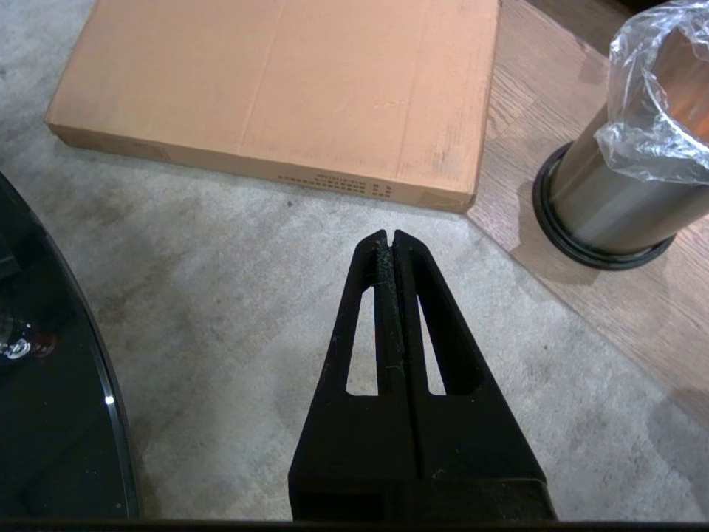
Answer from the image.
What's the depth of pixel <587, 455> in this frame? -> 678 mm
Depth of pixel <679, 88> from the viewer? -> 621 mm
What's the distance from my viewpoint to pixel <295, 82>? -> 799 mm
